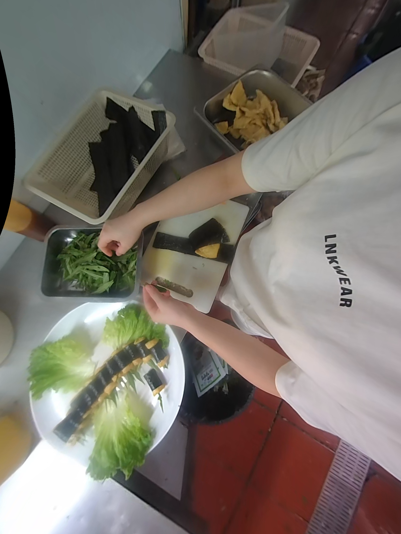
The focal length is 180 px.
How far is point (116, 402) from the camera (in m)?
0.380
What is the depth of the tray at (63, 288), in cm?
44.4
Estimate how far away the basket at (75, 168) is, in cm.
46.9
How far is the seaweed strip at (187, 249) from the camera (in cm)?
47.1
